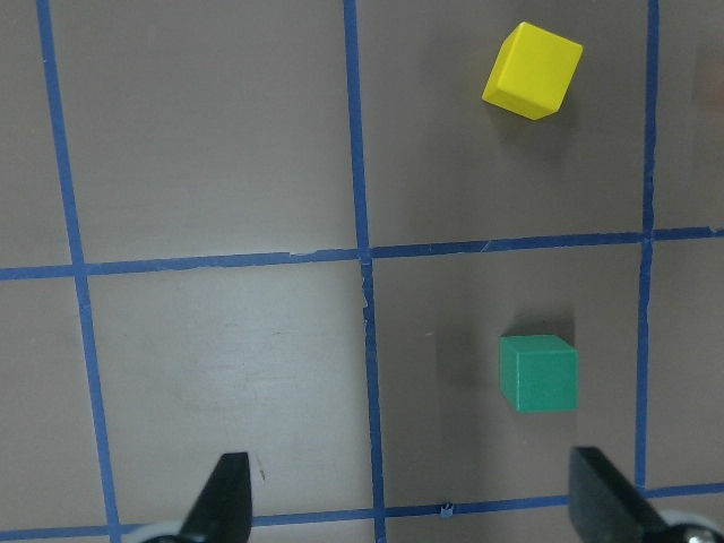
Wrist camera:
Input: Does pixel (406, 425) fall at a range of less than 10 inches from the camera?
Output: No
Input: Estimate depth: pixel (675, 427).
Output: Somewhere near 18.7 inches.
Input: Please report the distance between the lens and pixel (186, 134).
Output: The depth is 16.8 inches.
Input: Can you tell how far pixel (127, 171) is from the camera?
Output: The depth is 16.9 inches.
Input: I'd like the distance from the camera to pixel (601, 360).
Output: I'd say 18.3 inches.
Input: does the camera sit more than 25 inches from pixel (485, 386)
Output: No
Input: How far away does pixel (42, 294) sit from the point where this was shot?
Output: Approximately 17.4 inches.
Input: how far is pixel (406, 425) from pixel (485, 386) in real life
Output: About 3.1 inches.
